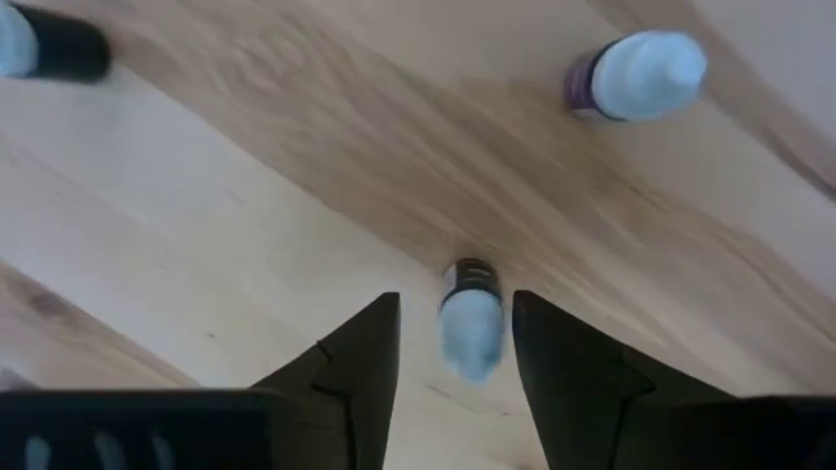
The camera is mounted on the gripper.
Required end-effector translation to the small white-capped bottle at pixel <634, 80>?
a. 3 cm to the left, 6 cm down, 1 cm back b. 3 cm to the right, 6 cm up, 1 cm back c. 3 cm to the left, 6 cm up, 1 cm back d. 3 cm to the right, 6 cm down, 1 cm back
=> b
